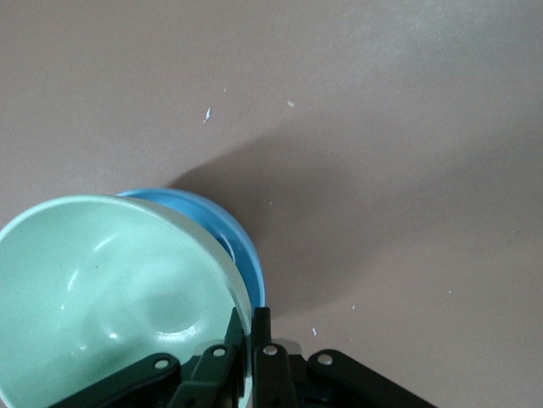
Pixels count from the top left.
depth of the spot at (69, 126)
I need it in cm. Around 23.5 cm.
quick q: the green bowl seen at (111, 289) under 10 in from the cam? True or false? True.
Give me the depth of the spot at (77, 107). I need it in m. Around 0.231 m.
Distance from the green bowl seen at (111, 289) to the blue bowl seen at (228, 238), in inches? Around 2.9 in.
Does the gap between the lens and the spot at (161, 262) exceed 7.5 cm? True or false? True.
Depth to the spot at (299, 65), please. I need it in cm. Around 20.9 cm.
